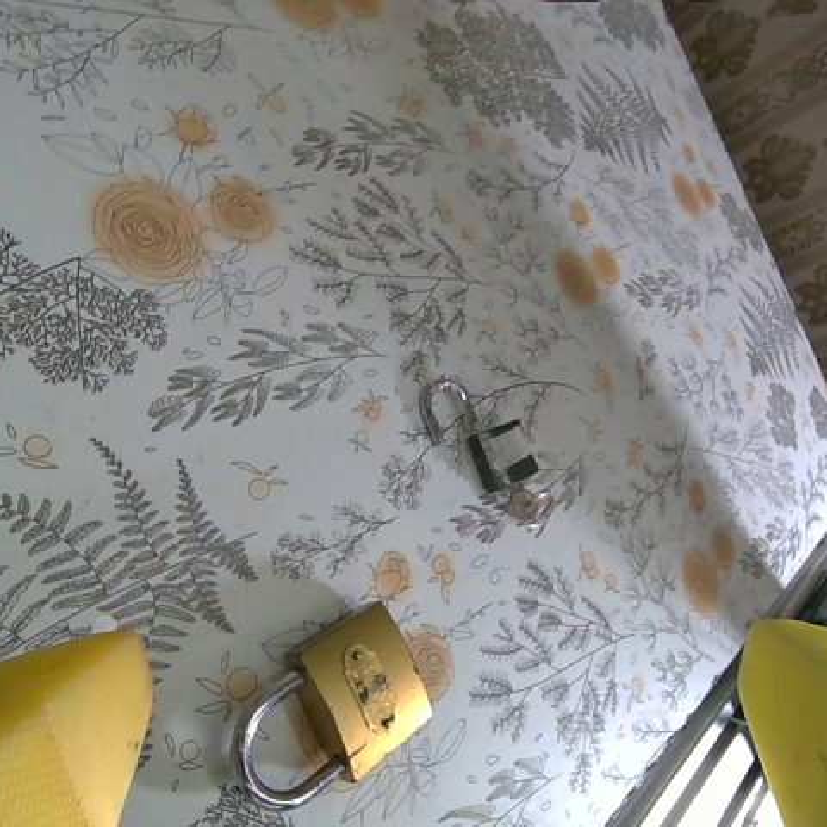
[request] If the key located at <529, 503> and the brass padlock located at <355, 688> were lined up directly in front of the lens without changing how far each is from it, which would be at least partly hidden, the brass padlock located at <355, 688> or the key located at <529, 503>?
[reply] The key
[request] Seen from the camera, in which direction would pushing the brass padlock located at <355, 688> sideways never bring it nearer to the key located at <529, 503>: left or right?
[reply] Left
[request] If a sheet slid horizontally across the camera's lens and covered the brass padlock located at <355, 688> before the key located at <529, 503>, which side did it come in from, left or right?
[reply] Left
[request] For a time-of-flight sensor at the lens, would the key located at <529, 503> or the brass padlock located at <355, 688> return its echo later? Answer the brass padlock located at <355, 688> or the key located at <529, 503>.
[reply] The key
